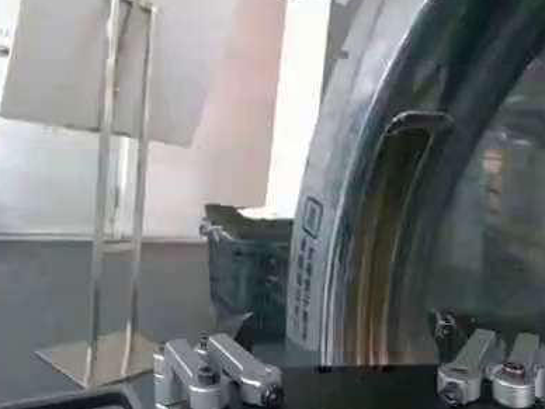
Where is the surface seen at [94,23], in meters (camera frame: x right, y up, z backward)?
(-0.465, 0.479, -1.299)

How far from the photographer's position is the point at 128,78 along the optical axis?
142.5cm

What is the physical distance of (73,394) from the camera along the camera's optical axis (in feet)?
2.577

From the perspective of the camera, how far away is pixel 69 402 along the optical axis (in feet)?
2.541

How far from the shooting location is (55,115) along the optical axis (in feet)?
4.345

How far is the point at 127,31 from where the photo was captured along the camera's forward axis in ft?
4.488

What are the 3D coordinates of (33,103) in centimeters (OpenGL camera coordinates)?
(-61.1, 26.0, -127.8)

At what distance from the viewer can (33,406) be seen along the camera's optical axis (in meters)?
0.750

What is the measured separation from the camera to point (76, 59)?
1.306 meters

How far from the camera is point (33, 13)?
3.946 feet

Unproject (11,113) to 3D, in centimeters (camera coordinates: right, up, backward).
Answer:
(-65.0, 22.9, -125.5)

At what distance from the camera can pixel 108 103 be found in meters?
1.363
